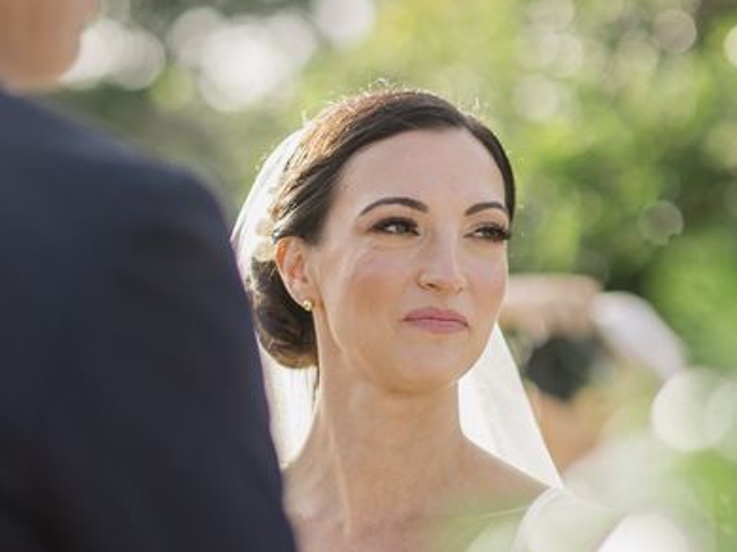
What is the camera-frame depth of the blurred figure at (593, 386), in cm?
327.6
